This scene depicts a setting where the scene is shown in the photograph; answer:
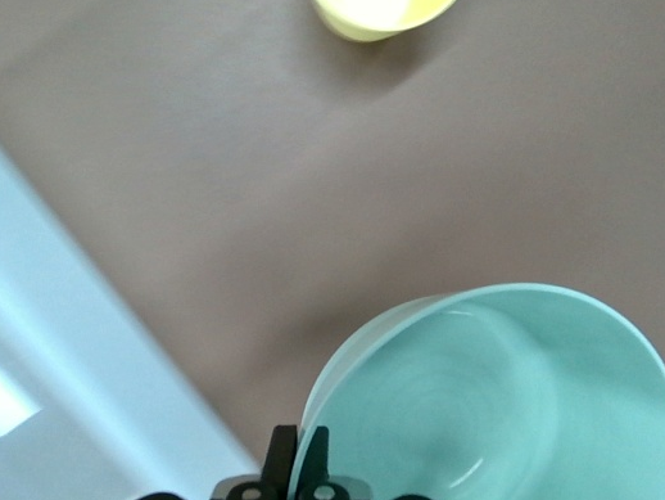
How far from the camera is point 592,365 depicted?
0.168 m

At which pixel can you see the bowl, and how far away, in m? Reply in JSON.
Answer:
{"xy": [520, 429], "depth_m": 0.188}

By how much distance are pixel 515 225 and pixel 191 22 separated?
22.6 centimetres

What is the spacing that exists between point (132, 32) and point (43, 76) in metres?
0.057

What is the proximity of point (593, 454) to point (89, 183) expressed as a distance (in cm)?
28.9

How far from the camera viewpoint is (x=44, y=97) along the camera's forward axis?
283 mm

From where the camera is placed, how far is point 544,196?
0.312m

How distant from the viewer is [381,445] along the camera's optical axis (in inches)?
7.29

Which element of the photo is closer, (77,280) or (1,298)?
(1,298)

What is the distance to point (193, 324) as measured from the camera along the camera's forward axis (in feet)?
1.043

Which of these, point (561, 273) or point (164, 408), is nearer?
point (164, 408)

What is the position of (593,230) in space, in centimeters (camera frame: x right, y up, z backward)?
(16.8, 1.2, -31.9)

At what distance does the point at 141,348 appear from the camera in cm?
30.4

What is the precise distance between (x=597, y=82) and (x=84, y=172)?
1.017ft

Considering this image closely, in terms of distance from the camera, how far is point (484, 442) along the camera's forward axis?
7.44 inches

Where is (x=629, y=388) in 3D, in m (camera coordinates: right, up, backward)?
(0.098, -0.046, -0.161)

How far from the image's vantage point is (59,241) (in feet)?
0.961

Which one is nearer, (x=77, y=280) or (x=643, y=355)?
(x=643, y=355)
